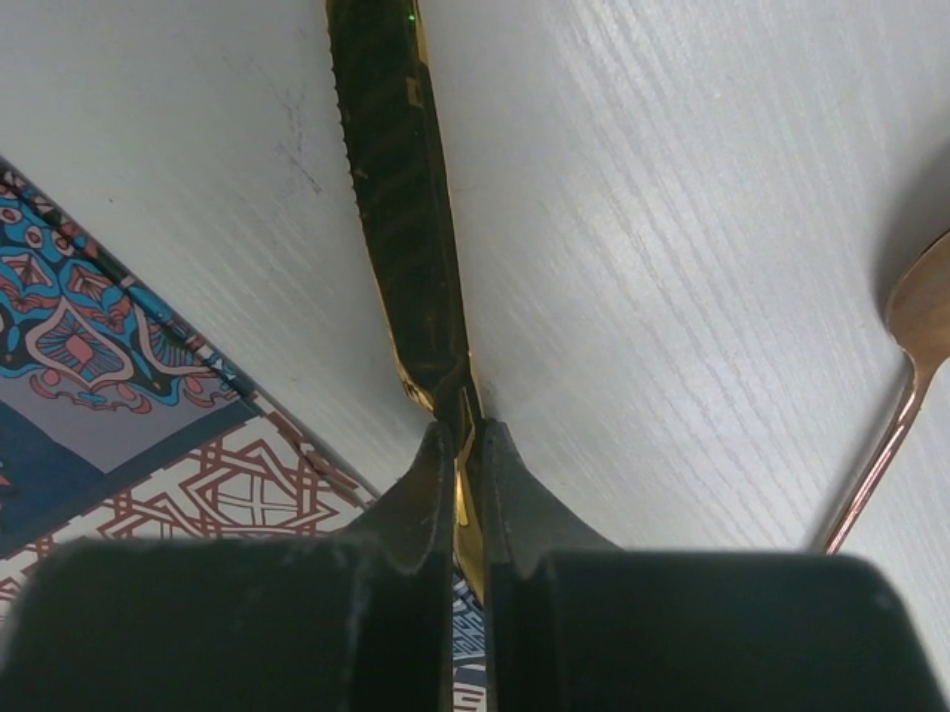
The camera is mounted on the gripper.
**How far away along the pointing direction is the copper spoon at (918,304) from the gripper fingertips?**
0.6 cm

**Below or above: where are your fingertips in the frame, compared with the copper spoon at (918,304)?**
below

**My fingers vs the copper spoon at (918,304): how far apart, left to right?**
right: 9.5 cm

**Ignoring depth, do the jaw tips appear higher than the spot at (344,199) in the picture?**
no

